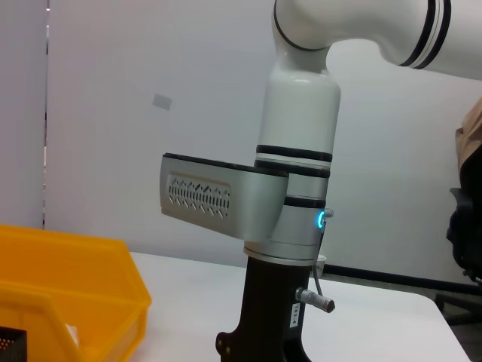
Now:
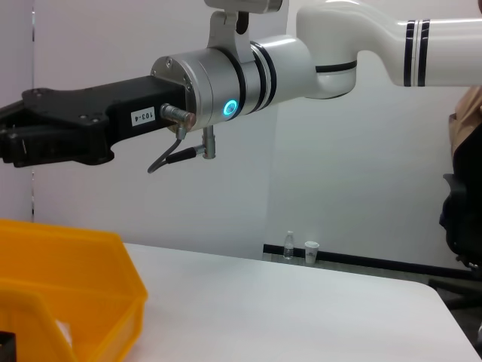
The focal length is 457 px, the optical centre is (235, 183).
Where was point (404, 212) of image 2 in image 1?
[411, 226]
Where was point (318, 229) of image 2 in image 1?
[325, 242]
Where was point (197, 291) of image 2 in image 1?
[200, 299]
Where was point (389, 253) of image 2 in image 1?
[397, 267]
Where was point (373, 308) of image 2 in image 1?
[371, 317]
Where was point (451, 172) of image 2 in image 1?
[458, 186]
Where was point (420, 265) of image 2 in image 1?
[428, 279]
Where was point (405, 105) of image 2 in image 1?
[412, 120]
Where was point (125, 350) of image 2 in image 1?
[129, 352]
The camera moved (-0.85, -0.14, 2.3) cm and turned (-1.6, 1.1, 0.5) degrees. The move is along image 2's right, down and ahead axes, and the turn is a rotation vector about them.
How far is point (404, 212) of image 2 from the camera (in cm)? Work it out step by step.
Same point in image 1: (411, 226)
Lens distortion: small
With the camera's turn undone = (411, 226) rotated by (1.6, -1.1, -0.5) degrees = (401, 211)
Disparity in x = 401 - 404 = -3 px, too small to triangulate
Estimated depth ≈ 268.9 cm
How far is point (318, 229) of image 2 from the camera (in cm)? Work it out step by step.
Same point in image 1: (325, 242)
Lens distortion: small
With the camera's turn undone = (325, 242) rotated by (1.6, -1.1, -0.5) degrees = (316, 228)
Disparity in x = 316 - 318 = -2 px, too small to triangulate
Estimated depth ≈ 278.6 cm
